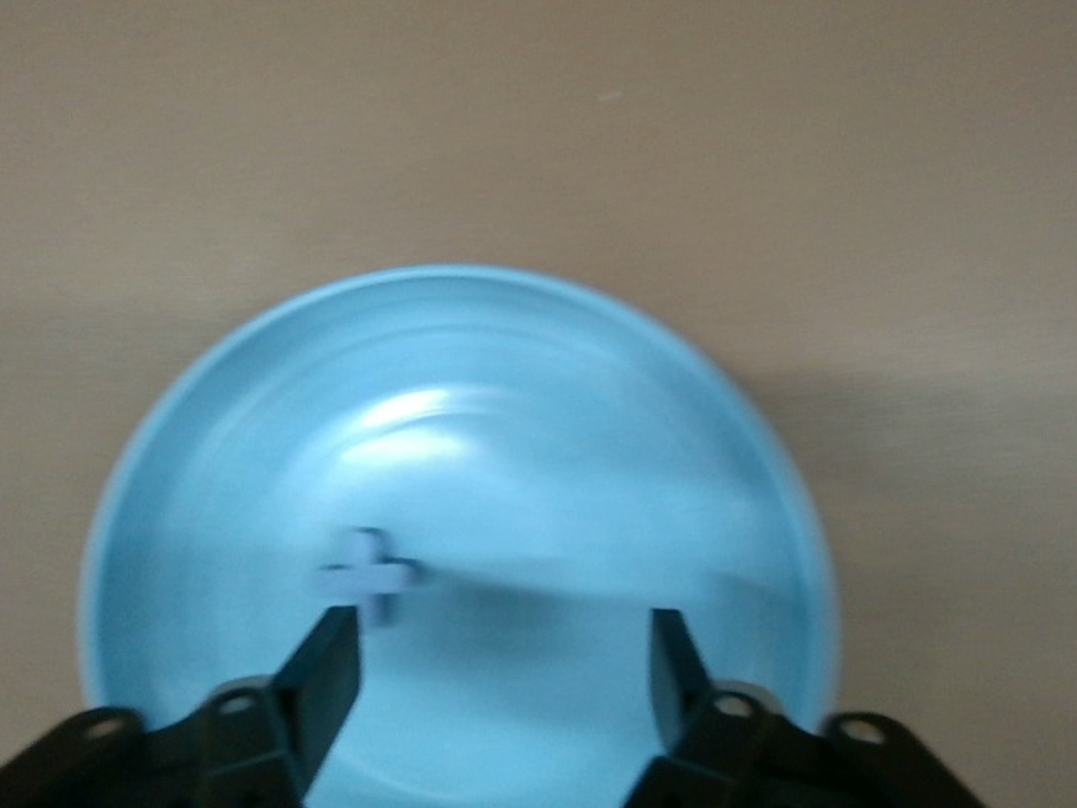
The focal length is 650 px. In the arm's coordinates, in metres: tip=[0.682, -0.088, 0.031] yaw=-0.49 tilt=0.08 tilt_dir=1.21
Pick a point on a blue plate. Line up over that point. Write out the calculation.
Blue plate: pixel (504, 369)
Going straight down, the gripper lands at: (510, 618)
Offset right in the image ≈ 0.000 m
Offset up in the image ≈ 0.074 m
Image right, in the arm's axes = (cos(yaw), sin(yaw)) = (cos(-0.49), sin(-0.49)) = (0.882, -0.471)
Image up, in the arm's axes = (-sin(yaw), cos(yaw)) = (0.471, 0.882)
Move = offset right · image right + offset up · image up = 0.000 · (0.882, -0.471) + 0.074 · (0.471, 0.882) = (0.035, 0.065) m
Goal = tip + move = (0.682, -0.088) + (0.035, 0.065) = (0.717, -0.023) m
Length of the move = √(0.035² + 0.065²) = 0.074 m
Lined up already (within 0.02 m)? 0.074 ≥ 0.02, so no
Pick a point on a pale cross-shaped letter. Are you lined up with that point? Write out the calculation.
Pale cross-shaped letter: pixel (364, 573)
Going straight down, the gripper lands at: (510, 618)
Offset right in the image ≈ -0.042 m
Offset up in the image ≈ 0.016 m
Image right, in the arm's axes = (cos(yaw), sin(yaw)) = (cos(-0.49), sin(-0.49)) = (0.882, -0.471)
Image up, in the arm's axes = (-sin(yaw), cos(yaw)) = (0.471, 0.882)
Move = offset right · image right + offset up · image up = -0.042 · (0.882, -0.471) + 0.016 · (0.471, 0.882) = (-0.030, 0.034) m
Goal = tip + move = (0.682, -0.088) + (-0.030, 0.034) = (0.652, -0.054) m
Length of the move = √((-0.030)² + 0.034²) = 0.045 m
Lined up (within 0.02 m)? 0.045 ≥ 0.02, so no
